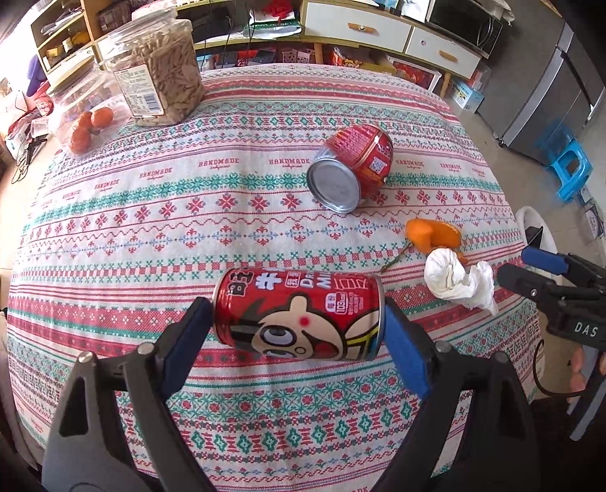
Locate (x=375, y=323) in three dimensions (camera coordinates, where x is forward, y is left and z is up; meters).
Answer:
(0.100, -0.039, -0.041)

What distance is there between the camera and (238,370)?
0.138 m

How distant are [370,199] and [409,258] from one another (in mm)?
66

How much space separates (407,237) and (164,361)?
18.9 cm

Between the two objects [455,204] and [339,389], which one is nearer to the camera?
[339,389]

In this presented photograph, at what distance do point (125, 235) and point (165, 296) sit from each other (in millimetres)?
75

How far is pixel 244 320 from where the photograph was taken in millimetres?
105

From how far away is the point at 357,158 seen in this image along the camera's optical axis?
194 mm

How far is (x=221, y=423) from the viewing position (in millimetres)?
116

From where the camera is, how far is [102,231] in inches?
6.83

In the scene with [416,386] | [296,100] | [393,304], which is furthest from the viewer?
[296,100]

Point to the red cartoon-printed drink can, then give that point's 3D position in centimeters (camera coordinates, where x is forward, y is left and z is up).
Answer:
(299, 312), at (10.4, -0.3, -3.4)

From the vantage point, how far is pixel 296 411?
129mm

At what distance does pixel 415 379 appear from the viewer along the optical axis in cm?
6.3

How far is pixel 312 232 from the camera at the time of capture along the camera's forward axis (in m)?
0.190

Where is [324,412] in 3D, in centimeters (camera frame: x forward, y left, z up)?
(13.0, -2.2, -12.3)

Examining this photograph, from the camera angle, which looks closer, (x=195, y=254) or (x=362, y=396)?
(x=362, y=396)

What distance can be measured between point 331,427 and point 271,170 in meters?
0.226
